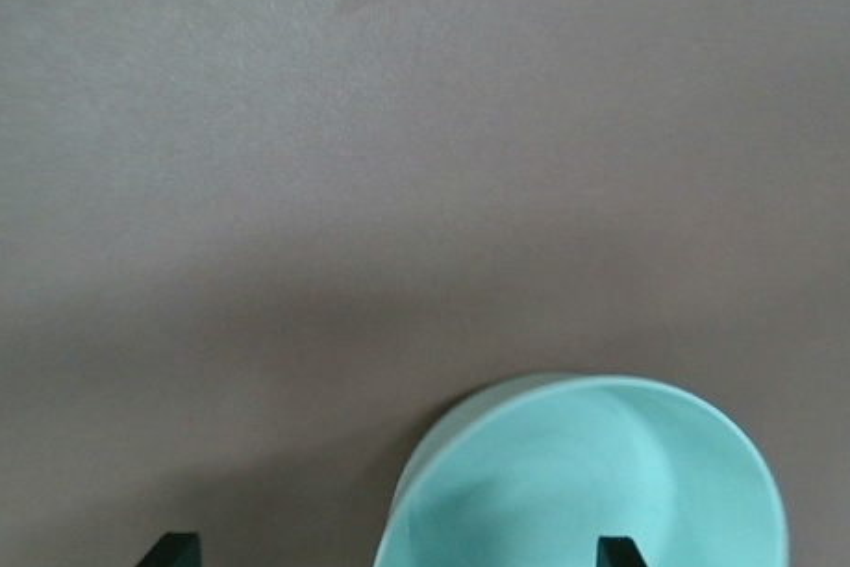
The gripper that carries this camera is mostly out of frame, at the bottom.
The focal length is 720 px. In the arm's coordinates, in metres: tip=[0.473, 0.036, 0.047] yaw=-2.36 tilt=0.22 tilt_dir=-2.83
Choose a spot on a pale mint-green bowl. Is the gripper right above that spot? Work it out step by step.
Pale mint-green bowl: at (541, 467)
Spot straight below the gripper: (376, 451)
Offset right in the picture ~ 0.054 m
Offset up in the picture ~ -0.011 m
Picture right, in the arm's axes = (cos(yaw), sin(yaw)) = (cos(-2.36), sin(-2.36)) = (-0.710, -0.704)
Picture up, in the arm's axes = (-sin(yaw), cos(yaw)) = (0.704, -0.710)
Move = offset right * picture right + offset up * picture up = 0.054 * (-0.710, -0.704) + (-0.011) * (0.704, -0.710) = (-0.046, -0.030) m
Target = tip + move = (0.473, 0.036) + (-0.046, -0.030) = (0.427, 0.006) m
Length of the move = sqrt((-0.046)**2 + (-0.030)**2) = 0.055 m
Lined up (within 0.02 m)? 0.055 >= 0.02, so no
